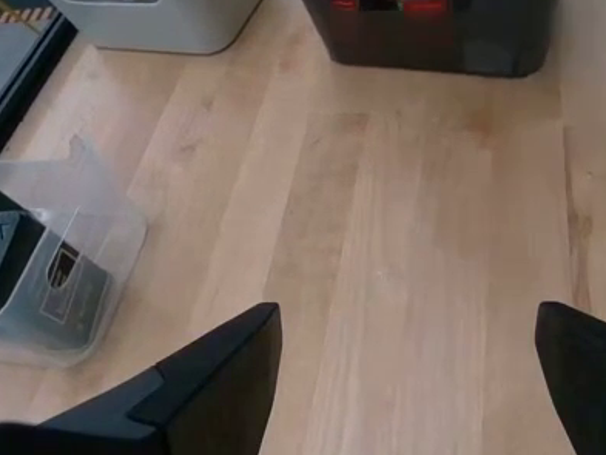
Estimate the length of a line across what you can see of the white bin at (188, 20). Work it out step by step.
Real span: about 18.7 cm
Opposite edges: (57, 7), (255, 7)
Span in pixels = 255 - 57 = 198 px
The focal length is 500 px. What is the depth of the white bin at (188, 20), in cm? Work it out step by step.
Depth = focal length * real span / span in pixels = 500 * 18.7 / 198 = 47.2 cm
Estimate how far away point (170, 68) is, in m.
0.470
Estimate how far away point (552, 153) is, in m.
0.332
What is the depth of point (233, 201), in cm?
37.0
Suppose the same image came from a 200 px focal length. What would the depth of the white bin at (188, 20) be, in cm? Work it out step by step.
Depth = focal length * real span / span in pixels = 200 * 18.7 / 198 = 18.9 cm
